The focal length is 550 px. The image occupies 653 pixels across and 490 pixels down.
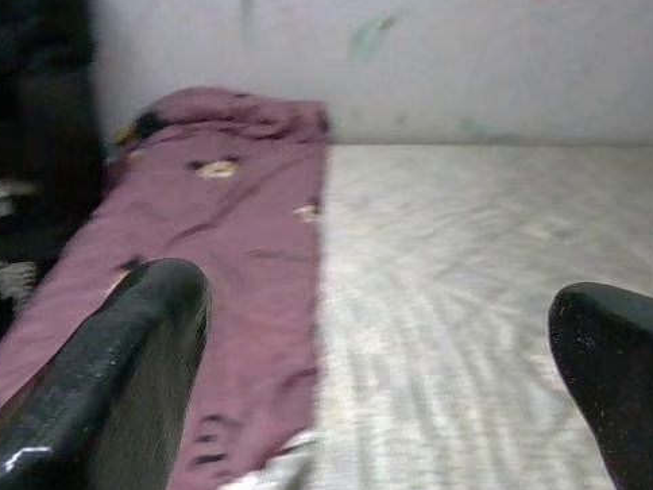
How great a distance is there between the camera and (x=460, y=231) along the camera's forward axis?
1022 mm

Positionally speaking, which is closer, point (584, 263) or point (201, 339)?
point (201, 339)

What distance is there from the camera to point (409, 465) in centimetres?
54.3

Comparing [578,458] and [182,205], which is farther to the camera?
[182,205]

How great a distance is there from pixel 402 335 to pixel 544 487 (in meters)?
0.27

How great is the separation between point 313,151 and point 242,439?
2.911ft

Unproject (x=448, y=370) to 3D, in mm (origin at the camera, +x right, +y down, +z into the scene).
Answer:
(150, 154, 671)

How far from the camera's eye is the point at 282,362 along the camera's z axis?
657 millimetres

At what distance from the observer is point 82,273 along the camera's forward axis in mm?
862

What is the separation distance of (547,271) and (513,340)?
0.21 metres

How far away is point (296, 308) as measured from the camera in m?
0.77

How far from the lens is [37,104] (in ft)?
3.54

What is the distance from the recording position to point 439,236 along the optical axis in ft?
3.29

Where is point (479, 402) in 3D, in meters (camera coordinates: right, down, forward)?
(0.175, 0.181, 0.621)

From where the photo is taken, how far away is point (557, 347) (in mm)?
99

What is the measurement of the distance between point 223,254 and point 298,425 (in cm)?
40.0

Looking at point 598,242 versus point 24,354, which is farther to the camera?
point 598,242

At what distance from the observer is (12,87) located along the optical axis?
104.9cm

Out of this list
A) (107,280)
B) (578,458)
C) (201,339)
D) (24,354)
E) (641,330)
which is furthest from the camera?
(107,280)

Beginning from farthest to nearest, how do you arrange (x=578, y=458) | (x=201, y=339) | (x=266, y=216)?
(x=266, y=216), (x=578, y=458), (x=201, y=339)

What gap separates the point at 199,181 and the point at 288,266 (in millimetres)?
390

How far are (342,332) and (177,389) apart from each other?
66.3cm

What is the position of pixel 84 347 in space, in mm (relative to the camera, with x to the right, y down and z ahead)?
(-30, 13, 69)
